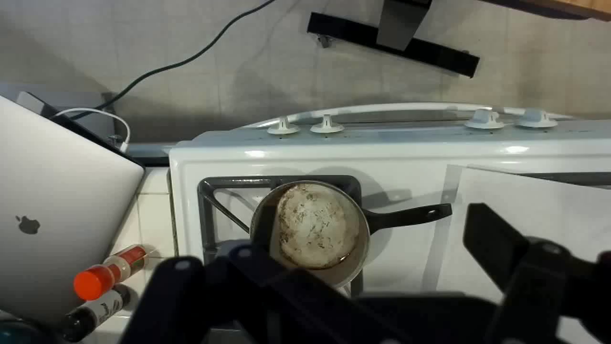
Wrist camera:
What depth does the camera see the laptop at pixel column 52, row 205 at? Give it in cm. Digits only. 55.2
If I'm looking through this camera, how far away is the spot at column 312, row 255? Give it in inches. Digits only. 21.2
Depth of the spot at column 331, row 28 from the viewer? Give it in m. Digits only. 1.291
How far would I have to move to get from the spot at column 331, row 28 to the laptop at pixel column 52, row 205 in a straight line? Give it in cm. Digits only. 106.2
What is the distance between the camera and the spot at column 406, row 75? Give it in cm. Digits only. 139.1
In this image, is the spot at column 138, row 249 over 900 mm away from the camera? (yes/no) No.
